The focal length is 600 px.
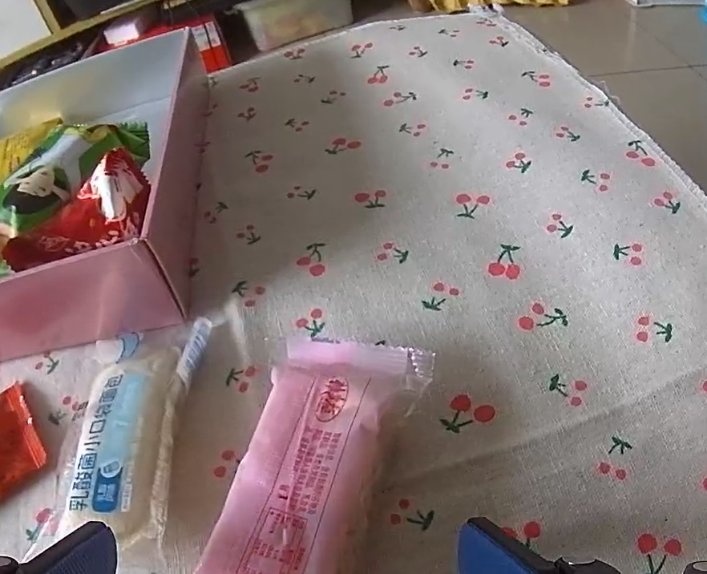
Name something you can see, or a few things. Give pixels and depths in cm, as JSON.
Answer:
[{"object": "white bread pack", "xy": [127, 439], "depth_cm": 16.5}, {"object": "pink packet", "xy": [312, 504], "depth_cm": 14.2}]

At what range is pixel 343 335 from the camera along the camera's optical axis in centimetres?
20.7

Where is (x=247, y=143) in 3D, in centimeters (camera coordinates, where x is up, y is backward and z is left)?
(7.4, -29.6, 5.2)

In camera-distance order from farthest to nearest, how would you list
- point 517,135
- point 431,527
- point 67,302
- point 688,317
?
1. point 517,135
2. point 67,302
3. point 688,317
4. point 431,527

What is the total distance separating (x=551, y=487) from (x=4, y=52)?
3.546 ft

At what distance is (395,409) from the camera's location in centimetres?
17.1

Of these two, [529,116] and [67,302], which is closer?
[67,302]

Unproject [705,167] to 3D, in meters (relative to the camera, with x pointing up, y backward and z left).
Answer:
(0.179, -0.709, -0.481)

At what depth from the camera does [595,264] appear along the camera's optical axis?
207 mm

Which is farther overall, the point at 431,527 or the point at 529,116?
the point at 529,116

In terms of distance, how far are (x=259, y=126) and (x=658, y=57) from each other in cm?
89.2

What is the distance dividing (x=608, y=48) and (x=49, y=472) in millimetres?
1040

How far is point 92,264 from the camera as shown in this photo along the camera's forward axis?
0.194 meters

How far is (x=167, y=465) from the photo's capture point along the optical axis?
0.165 meters

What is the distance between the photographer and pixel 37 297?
0.655 ft

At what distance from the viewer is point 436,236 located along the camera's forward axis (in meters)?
0.232

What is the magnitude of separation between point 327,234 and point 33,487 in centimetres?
15.0

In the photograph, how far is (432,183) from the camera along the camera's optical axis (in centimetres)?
25.4
